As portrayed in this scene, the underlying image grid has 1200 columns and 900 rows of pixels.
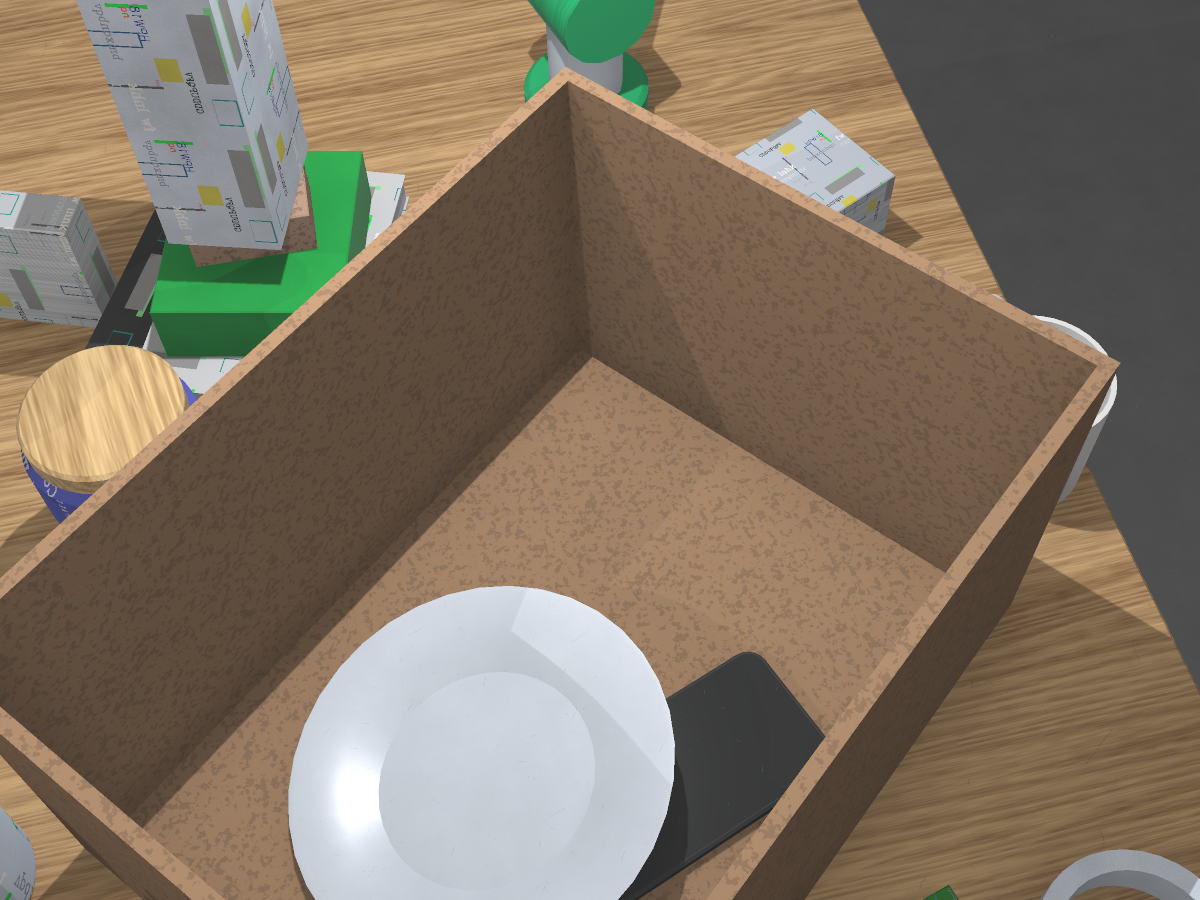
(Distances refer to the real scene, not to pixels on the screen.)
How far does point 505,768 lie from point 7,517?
0.333m

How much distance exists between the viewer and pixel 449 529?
0.859 m

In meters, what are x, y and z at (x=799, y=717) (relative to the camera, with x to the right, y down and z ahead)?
(0.102, 0.137, 0.785)

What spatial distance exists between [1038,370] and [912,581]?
197mm

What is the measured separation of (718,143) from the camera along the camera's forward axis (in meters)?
1.023

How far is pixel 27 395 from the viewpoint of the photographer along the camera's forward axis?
760 mm

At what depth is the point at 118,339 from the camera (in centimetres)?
89.2

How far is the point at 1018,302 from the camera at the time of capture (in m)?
2.080

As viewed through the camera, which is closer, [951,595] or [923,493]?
[951,595]

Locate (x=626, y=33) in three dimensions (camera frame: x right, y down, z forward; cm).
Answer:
(1.6, -25.7, 94.2)

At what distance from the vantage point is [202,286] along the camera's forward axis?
834 mm

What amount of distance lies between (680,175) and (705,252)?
0.158ft

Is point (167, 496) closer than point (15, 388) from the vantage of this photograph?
Yes

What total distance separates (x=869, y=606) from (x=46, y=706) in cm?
42.1

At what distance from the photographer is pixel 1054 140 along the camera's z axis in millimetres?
2244

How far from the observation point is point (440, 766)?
0.770 m

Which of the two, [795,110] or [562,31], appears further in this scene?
[795,110]

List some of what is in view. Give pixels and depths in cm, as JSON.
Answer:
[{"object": "plate", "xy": [484, 757], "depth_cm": 76.7}]
